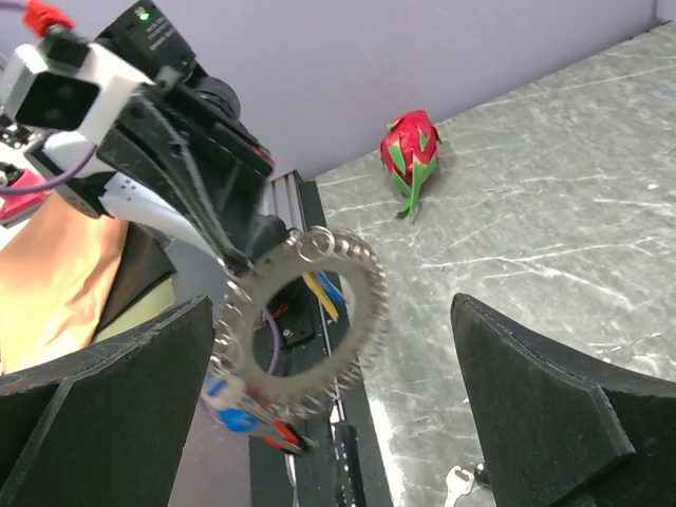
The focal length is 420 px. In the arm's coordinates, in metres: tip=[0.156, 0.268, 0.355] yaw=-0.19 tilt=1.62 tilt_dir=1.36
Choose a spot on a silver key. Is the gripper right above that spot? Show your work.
Silver key: pixel (458, 480)
Where the gripper would land: below the picture
Offset right in the picture ≈ -0.007 m
Offset up in the picture ≈ 0.025 m
Picture right, in the arm's axes = (cos(yaw), sin(yaw)) = (cos(-0.19), sin(-0.19)) = (0.982, -0.189)
Picture up, in the arm's axes = (-sin(yaw), cos(yaw)) = (0.189, 0.982)
Move = offset right × picture right + offset up × picture up = -0.007 × (0.982, -0.189) + 0.025 × (0.189, 0.982) = (-0.002, 0.026) m
Target = tip + move = (0.156, 0.268) + (-0.002, 0.026) = (0.154, 0.294) m
Distance to move = √((-0.002)² + 0.026²) = 0.026 m
Lined up (within 0.02 m)? 0.026 ≥ 0.02, so no
